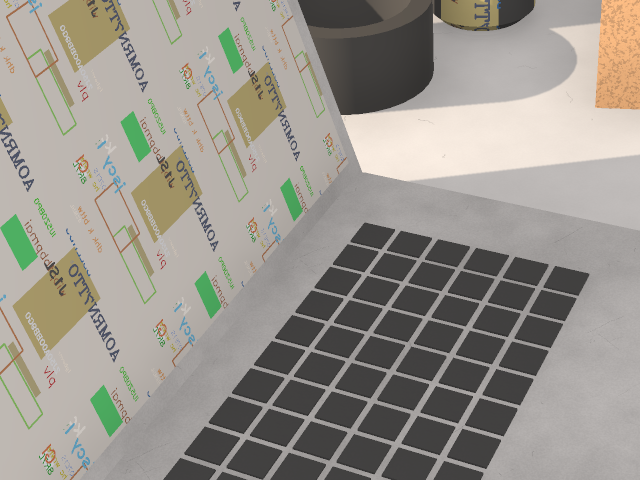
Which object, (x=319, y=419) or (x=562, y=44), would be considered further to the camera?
(x=562, y=44)

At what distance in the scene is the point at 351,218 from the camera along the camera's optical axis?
2.120 ft

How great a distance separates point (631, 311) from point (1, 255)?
0.268 metres

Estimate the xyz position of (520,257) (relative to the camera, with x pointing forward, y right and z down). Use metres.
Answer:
(0.612, 0.092, 0.008)

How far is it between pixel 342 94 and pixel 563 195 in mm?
143

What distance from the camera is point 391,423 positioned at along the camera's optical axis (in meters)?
0.527

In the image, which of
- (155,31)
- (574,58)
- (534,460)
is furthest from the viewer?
(574,58)

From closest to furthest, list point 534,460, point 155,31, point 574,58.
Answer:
point 534,460
point 155,31
point 574,58

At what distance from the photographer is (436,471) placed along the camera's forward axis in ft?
1.660

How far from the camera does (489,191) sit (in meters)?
0.679

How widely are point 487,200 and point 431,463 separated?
18.1 cm

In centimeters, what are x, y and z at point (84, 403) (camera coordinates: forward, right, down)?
(50.7, -8.9, 6.2)

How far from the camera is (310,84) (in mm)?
645

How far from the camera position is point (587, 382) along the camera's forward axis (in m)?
0.541

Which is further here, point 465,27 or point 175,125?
point 465,27

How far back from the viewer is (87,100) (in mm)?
516

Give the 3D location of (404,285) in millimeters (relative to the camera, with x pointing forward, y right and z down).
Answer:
(601, 38, 20)

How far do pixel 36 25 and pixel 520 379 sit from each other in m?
0.236

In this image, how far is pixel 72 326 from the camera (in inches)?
19.81

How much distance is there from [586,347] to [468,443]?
3.02 inches

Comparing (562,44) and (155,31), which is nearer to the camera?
(155,31)

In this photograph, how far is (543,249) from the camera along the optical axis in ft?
2.020

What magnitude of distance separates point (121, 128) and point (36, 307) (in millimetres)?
85
